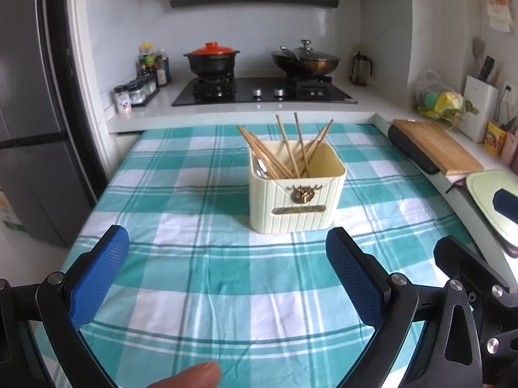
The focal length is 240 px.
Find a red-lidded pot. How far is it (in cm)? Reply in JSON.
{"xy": [213, 60], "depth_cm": 92.3}
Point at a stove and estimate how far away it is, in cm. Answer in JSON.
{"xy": [213, 89], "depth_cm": 98.1}
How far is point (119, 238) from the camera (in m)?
0.10
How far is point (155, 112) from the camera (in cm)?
84.7
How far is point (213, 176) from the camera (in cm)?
58.0
